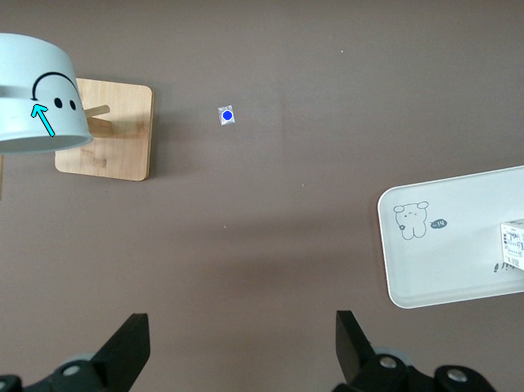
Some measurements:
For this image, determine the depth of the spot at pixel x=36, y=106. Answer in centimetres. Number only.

26.2

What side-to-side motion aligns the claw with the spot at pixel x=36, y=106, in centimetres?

18.0 left

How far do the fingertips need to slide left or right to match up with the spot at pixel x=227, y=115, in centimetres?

5.3 left

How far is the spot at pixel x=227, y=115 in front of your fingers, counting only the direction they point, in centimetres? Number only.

38.3

